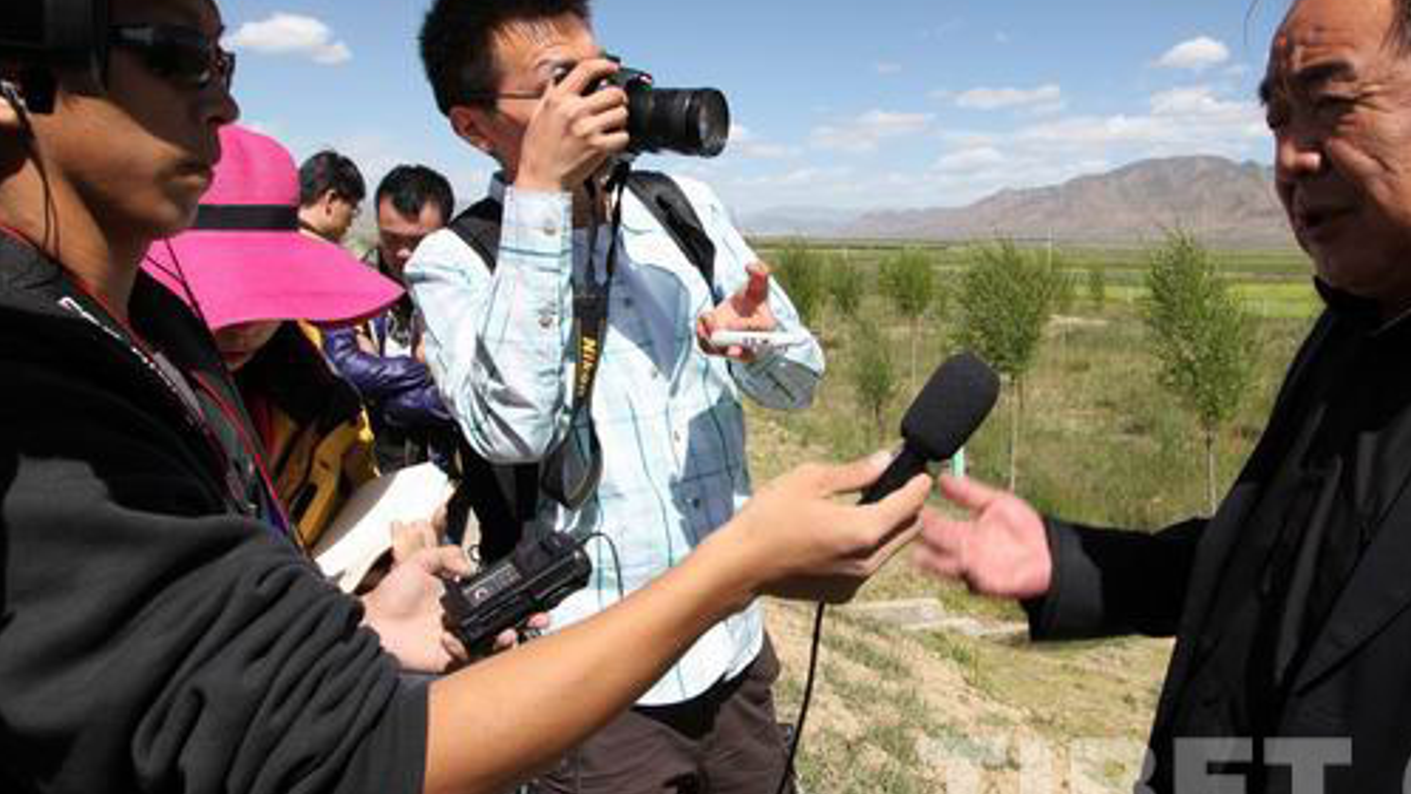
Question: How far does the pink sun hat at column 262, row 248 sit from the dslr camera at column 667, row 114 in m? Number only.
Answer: 0.52

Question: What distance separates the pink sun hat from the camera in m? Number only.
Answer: 1.43

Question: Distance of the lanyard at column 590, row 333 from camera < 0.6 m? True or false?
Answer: False.

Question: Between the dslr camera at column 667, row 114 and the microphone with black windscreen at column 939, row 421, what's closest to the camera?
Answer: microphone with black windscreen

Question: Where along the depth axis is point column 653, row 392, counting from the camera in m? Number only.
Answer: 1.48

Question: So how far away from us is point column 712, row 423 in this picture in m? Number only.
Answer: 1.52

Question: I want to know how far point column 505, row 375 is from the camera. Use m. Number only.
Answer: 1.34

